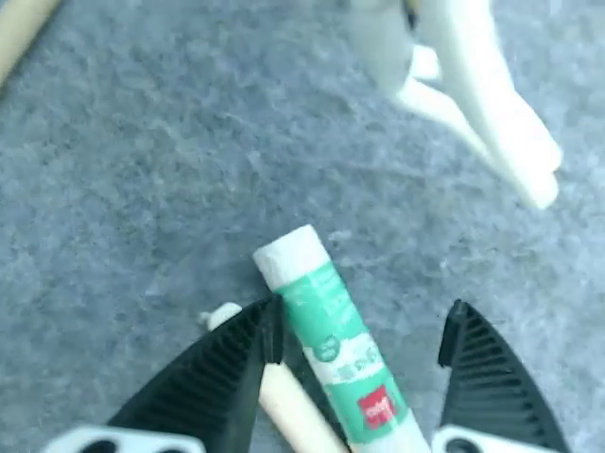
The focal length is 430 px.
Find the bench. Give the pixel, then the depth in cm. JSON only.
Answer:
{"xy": [143, 189], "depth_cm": 12.8}

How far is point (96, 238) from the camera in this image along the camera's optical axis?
0.13m

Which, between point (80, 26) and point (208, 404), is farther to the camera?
point (80, 26)

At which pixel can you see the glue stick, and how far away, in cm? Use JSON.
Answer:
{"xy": [326, 312], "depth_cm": 11.4}

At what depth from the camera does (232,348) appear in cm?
10.1

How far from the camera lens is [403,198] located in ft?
0.41

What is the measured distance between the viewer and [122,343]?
12.7 centimetres

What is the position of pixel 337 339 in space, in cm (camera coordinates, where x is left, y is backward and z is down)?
(-0.6, -11.4, 3.0)

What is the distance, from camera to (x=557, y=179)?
125mm

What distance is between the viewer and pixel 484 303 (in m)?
0.13

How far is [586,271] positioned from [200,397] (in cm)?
11.2

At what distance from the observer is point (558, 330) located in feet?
0.41

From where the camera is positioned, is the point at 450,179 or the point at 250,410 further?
the point at 450,179

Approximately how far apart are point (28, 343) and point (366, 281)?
4.06 inches

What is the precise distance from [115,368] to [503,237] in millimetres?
121

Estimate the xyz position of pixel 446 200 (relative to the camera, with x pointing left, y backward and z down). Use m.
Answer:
(-0.039, -0.126, -0.008)

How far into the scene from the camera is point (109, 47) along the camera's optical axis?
0.419 feet

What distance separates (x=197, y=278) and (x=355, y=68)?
78mm
